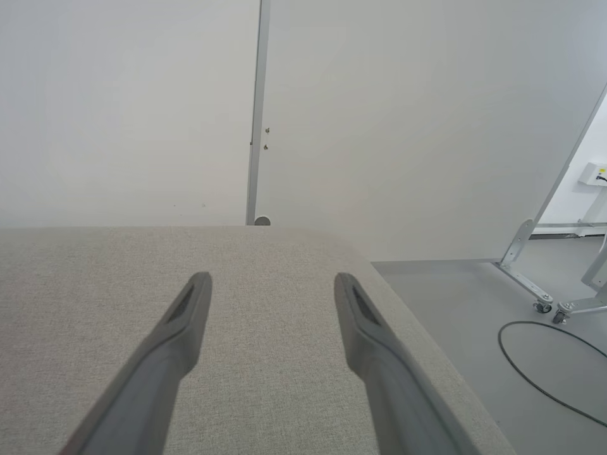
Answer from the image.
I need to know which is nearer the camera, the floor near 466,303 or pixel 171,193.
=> pixel 171,193
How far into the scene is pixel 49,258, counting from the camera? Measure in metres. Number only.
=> 0.359
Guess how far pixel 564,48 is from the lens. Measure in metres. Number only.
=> 0.850
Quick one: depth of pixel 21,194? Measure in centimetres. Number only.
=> 55.9
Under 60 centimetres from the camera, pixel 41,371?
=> yes
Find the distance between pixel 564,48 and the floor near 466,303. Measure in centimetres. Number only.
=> 76.1
